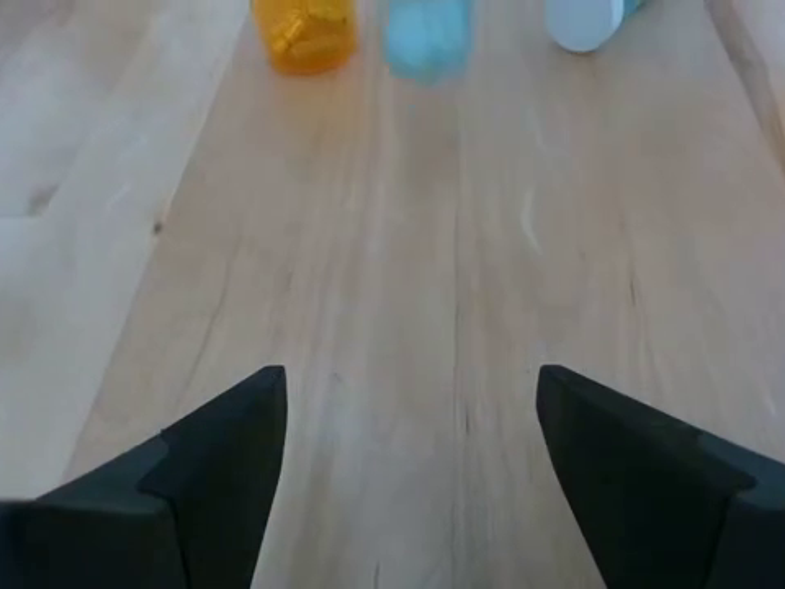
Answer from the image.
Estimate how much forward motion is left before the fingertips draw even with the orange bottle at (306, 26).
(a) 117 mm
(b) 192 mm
(a) 117 mm
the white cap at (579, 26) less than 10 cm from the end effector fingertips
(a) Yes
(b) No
(b) No
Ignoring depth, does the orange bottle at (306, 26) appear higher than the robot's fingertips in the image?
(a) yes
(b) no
(a) yes
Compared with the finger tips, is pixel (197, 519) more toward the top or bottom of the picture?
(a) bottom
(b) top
(a) bottom
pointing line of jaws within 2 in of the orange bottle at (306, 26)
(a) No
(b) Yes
(a) No
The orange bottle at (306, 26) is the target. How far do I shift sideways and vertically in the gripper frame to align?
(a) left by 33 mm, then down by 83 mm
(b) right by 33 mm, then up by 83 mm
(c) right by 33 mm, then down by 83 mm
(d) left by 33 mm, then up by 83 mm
(d) left by 33 mm, then up by 83 mm
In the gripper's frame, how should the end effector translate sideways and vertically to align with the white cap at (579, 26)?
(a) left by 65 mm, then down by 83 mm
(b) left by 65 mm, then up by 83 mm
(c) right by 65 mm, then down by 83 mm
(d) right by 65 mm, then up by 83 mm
(d) right by 65 mm, then up by 83 mm
